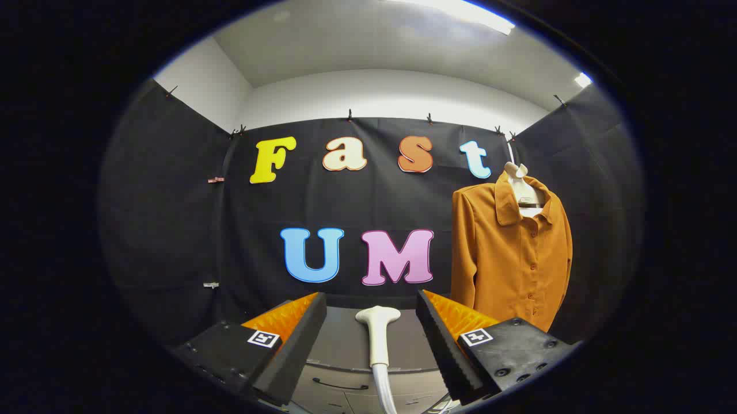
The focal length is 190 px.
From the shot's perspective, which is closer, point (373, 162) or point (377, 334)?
point (377, 334)

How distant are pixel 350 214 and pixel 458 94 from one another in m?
1.483

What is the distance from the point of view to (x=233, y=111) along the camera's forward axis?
107.3 cm

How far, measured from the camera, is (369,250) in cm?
92.0

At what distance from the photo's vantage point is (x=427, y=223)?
0.949 m

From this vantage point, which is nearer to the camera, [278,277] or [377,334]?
[377,334]

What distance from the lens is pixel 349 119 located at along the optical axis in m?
1.038

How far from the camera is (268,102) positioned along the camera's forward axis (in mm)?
1092

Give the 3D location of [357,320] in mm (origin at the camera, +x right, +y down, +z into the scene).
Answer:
(-41, 338, 446)

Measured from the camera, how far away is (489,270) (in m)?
0.355

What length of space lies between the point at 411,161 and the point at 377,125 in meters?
0.345

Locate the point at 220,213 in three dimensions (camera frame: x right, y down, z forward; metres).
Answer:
(-0.936, -0.012, 0.879)

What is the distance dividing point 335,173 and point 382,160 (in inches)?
10.67

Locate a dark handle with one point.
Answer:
[339, 384]

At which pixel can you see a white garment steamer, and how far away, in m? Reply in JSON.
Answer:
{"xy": [377, 336], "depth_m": 0.333}

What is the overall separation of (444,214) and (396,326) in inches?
28.40

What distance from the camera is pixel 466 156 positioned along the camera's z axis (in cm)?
103.1

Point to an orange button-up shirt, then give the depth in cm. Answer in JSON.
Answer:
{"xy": [509, 259], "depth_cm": 35.8}

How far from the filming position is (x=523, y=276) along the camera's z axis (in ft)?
1.115

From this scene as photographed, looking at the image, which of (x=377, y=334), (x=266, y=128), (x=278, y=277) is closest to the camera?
(x=377, y=334)

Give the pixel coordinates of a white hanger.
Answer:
(523, 190)
